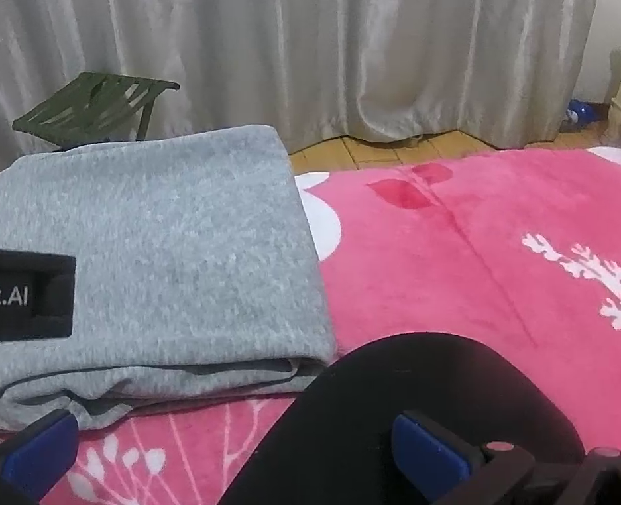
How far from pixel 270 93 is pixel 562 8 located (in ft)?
2.811

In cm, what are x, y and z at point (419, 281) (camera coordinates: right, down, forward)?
(8.1, 2.0, 36.2)

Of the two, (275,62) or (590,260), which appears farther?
(275,62)

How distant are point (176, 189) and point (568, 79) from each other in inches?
52.51

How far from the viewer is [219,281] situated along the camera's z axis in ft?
0.953

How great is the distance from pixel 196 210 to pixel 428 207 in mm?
203

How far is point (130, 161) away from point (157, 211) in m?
0.061

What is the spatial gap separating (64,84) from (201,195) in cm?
110.3

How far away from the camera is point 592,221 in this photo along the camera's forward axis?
429 millimetres

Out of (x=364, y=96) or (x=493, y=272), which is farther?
(x=364, y=96)

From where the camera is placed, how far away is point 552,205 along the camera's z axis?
44.2 cm

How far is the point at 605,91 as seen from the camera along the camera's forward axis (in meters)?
1.379

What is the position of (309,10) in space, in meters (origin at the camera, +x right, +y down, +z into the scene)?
(0.017, -0.603, 1.125)

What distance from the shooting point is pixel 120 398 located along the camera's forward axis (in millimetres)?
241

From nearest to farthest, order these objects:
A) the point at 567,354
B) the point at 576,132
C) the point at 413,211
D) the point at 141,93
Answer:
the point at 567,354 → the point at 413,211 → the point at 141,93 → the point at 576,132

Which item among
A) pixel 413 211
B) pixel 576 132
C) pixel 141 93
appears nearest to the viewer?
pixel 413 211

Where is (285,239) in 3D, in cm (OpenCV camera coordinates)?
(-1.6, -0.9, 32.4)

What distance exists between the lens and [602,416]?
0.288 m

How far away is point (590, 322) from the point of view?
346mm

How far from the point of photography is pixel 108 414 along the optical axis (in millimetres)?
238

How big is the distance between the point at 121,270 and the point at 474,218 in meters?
0.294

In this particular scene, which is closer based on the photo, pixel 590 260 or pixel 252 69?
pixel 590 260

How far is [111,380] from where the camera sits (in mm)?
233
